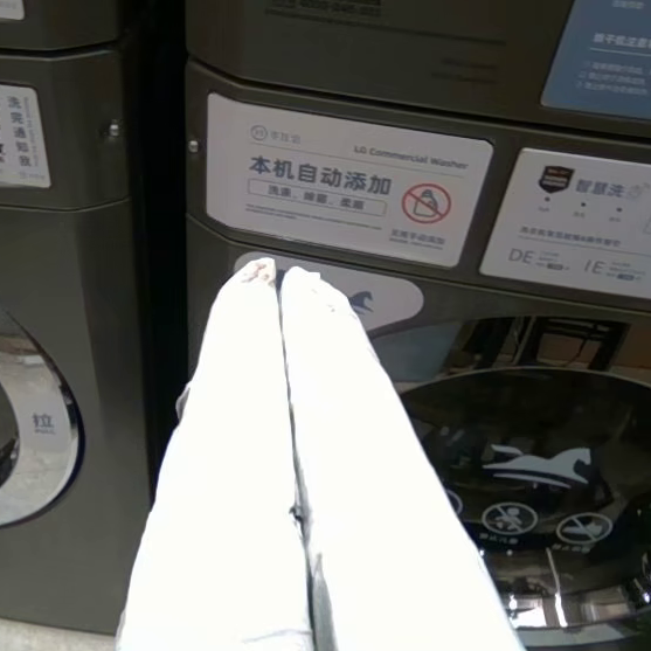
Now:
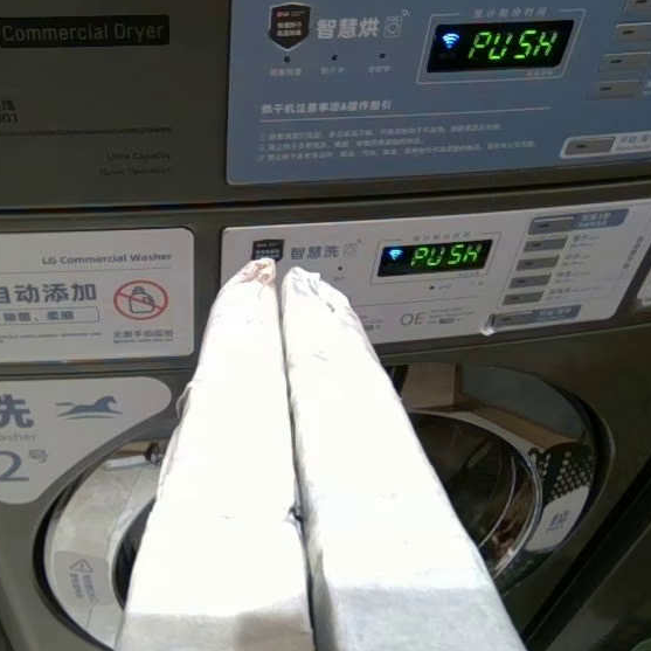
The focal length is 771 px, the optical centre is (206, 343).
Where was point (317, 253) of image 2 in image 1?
[602, 189]
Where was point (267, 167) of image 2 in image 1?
[581, 95]
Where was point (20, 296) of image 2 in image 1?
[324, 178]
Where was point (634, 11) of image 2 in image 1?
out of view
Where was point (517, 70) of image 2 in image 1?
out of view
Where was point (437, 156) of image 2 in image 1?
out of view
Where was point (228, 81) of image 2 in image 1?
[571, 5]
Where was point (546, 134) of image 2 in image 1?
out of view
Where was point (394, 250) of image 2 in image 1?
out of view
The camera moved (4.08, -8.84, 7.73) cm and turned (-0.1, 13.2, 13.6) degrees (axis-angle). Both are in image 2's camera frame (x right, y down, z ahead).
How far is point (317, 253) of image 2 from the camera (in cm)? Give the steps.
Same point in image 1: (602, 189)
Lens distortion: small
With the camera's turn undone = (602, 189) rotated by (0.1, -13.2, -13.6) degrees = (357, 138)
Shift in y = 138 - 253 = -115 px
Pixels from centre = 138 - 343 = -205 px
Depth = (focal length * move down - pixels from centre * move ahead) / shift = (771 * (-8.84) - (-205) * 7.73) / (-115) = (-6815.64 - (-1584.65)) / (-115) = -5230.99 / (-115) = 45.5 cm
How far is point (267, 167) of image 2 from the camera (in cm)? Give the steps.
Same point in image 1: (581, 95)
Lens distortion: small
With the camera's turn undone = (581, 95) rotated by (0.1, -13.2, -13.6) degrees = (320, 55)
Shift in y = 55 - 167 = -112 px
Pixels from centre = 55 - 343 = -288 px
Depth = (focal length * move down - pixels from centre * move ahead) / shift = (771 * (-8.84) - (-288) * 7.73) / (-112) = (-6815.64 - (-2226.24)) / (-112) = -4589.4 / (-112) = 41.0 cm
